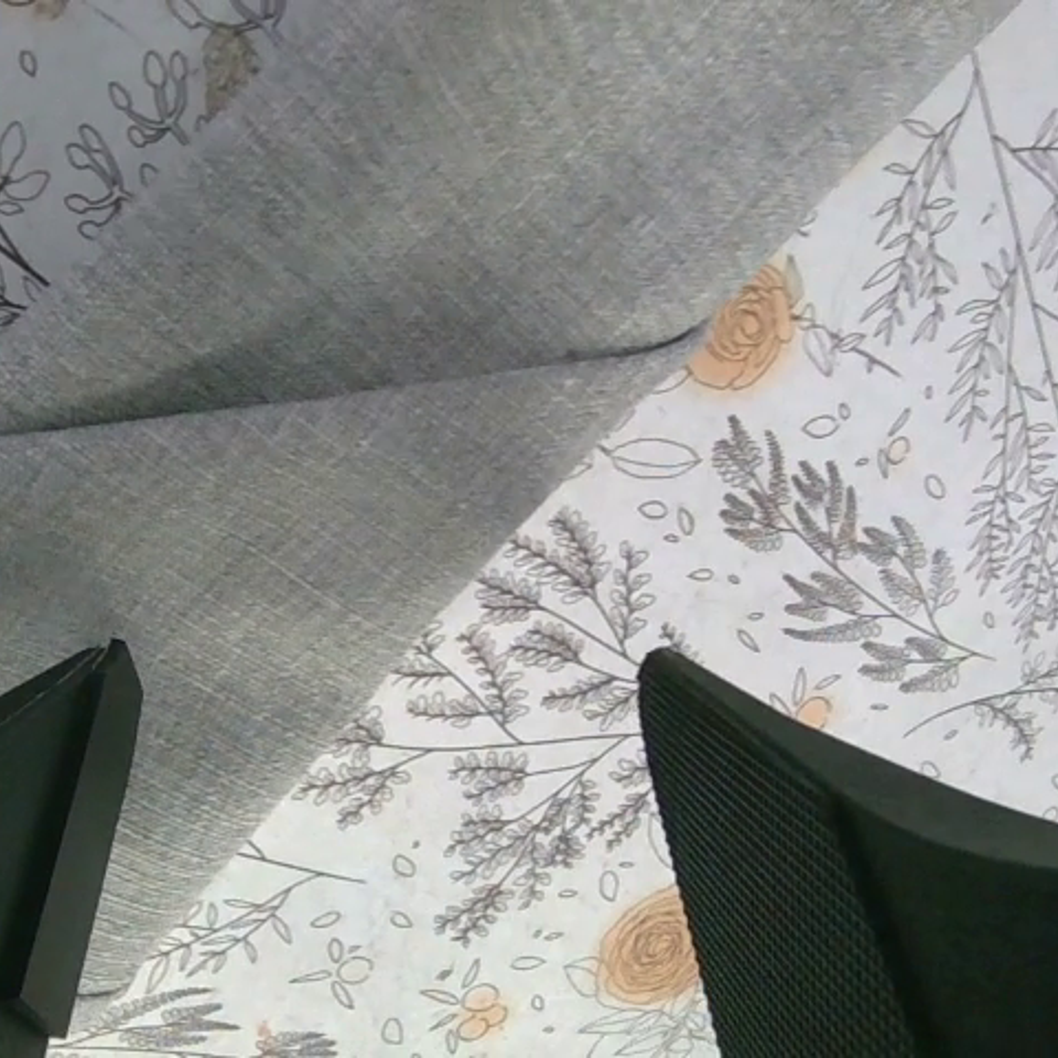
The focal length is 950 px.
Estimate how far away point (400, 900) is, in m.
0.213
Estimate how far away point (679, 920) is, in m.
0.244
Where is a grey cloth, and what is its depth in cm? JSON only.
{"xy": [236, 457], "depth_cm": 15.4}
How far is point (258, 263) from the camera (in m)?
0.148
